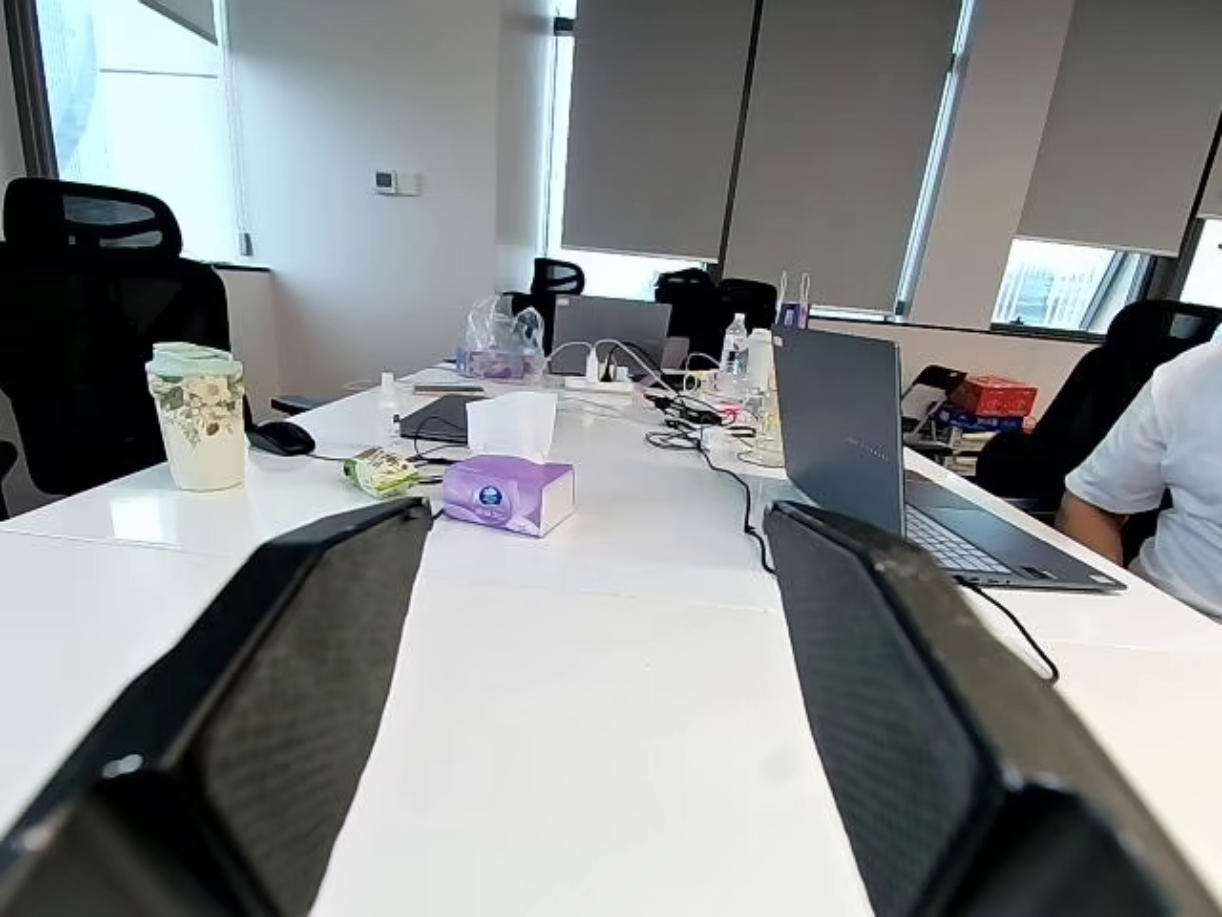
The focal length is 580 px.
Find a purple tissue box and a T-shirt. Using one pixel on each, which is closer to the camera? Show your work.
Purple tissue box: pixel (503, 491), depth: about 61.2 cm
T-shirt: pixel (1165, 444), depth: about 90.0 cm
Depths: 61.2 < 90.0
Closer to the camera: purple tissue box
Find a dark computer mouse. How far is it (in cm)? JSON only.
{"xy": [277, 438], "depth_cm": 79.2}
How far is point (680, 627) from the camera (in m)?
0.475
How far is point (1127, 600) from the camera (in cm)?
58.1
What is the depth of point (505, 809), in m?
0.301
